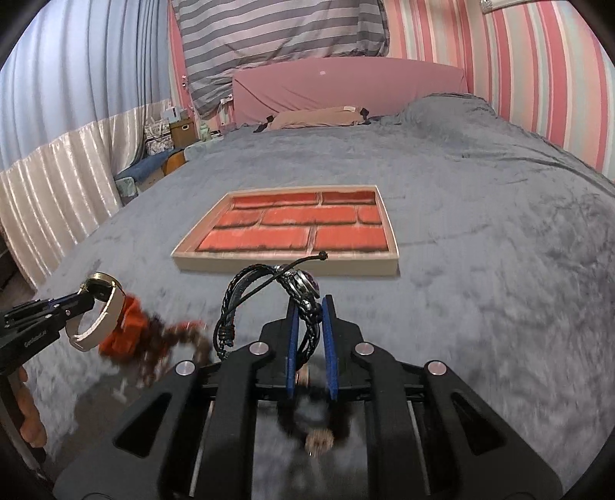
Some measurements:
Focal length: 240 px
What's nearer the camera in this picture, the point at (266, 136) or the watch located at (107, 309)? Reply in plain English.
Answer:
Closer: the watch located at (107, 309)
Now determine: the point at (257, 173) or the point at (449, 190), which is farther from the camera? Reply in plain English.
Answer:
Looks like the point at (257, 173).
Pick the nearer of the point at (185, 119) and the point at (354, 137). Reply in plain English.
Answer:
That's the point at (354, 137).
